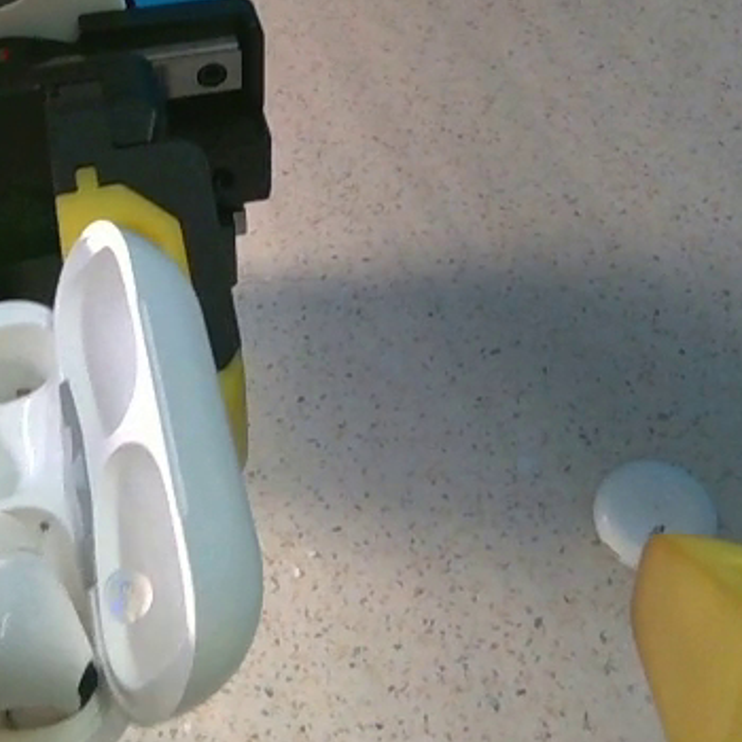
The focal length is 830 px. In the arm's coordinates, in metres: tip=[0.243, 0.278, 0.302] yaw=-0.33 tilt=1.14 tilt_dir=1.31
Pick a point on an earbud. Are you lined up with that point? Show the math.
Earbud: at (18, 645)
Spot straight below the gripper: (295, 579)
Error right in the image: about -0.029 m
Error up in the image: about -0.007 m
Image right, in the arm's axes = (cos(yaw), sin(yaw)) = (cos(-0.33), sin(-0.33)) = (0.946, -0.324)
Image up, in the arm's axes = (-sin(yaw), cos(yaw)) = (0.324, 0.946)
Move = error right * image right + error up * image up = -0.029 * (0.946, -0.324) + (-0.007) * (0.324, 0.946) = (-0.030, 0.003) m
New position = tip + move = (0.243, 0.278) + (-0.030, 0.003) = (0.213, 0.281) m
Distance to move = sqrt((-0.030)^2 + 0.003^2) = 0.030 m
Lined up (within 0.02 m)? 0.030 >= 0.02, so no
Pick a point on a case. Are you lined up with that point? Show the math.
Case: at (121, 497)
Spot straight below the gripper: (295, 579)
Error right in the image: about -0.020 m
Error up in the image: about 0.008 m
Image right, in the arm's axes = (cos(yaw), sin(yaw)) = (cos(-0.33), sin(-0.33)) = (0.946, -0.324)
Image up, in the arm's axes = (-sin(yaw), cos(yaw)) = (0.324, 0.946)
Move = error right * image right + error up * image up = -0.020 * (0.946, -0.324) + 0.008 * (0.324, 0.946) = (-0.016, 0.014) m
New position = tip + move = (0.243, 0.278) + (-0.016, 0.014) = (0.227, 0.292) m
Distance to move = sqrt((-0.016)^2 + 0.014^2) = 0.021 m
Lined up (within 0.02 m)? 0.021 >= 0.02, so no
